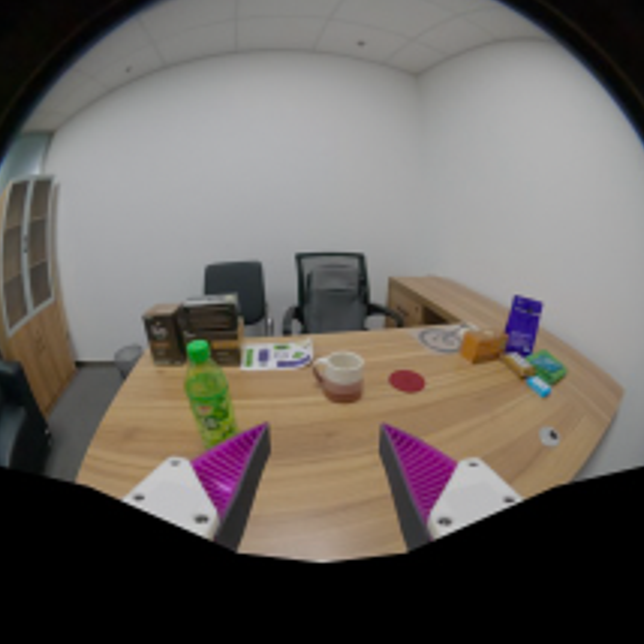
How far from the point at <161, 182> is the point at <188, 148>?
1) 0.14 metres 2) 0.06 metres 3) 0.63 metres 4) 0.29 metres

4

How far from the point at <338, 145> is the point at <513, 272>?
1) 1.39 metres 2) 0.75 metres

1

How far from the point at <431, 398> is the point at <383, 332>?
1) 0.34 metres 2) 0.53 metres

1

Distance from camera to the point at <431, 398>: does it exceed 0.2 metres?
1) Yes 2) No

1

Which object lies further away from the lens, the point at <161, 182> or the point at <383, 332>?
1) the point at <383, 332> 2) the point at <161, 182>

2

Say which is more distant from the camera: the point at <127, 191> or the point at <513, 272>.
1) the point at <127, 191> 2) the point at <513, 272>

1

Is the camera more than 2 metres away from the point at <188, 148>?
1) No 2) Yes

1

